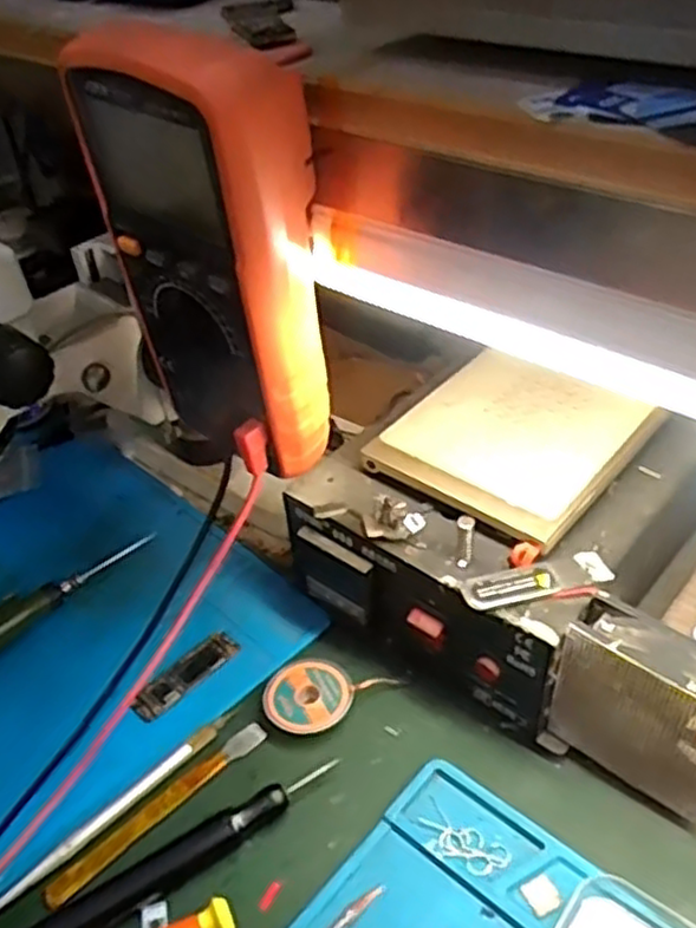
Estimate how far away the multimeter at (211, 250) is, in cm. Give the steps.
Opposite edges: (154, 24), (291, 478)
Real size across the line of sight ≈ 19.0 cm
Size in the image = √((291 − 154)² + (478 − 24)²) = 474 px
Focal length ≈ 830 px
Depth = focal length × real size / size in the image = 830 × 19.0 / 474 = 33.3 cm
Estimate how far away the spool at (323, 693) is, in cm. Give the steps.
Opposite edges: (262, 710), (401, 682)
Real size across the line of sight ≈ 7.5 cm
Size in the image = √((401 − 262)² + (710 − 682)²) = 142 px
Depth = focal length × real size / size in the image = 830 × 7.5 / 142 = 43.8 cm
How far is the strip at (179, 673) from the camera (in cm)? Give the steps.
Opposite edges: (137, 715), (230, 637)
Real size across the line of sight ≈ 6.7 cm
Size in the image = √((230 − 137)² + (715 − 637)²) = 121 px
Depth = focal length × real size / size in the image = 830 × 6.7 / 121 = 46.0 cm
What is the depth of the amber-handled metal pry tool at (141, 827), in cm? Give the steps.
Opposite edges: (43, 903), (260, 727)
Real size across the line of sight ≈ 13.6 cm
Size in the image = √((260 − 43)² + (903 − 727)²) = 279 px
Depth = focal length × real size / size in the image = 830 × 13.6 / 279 = 40.5 cm
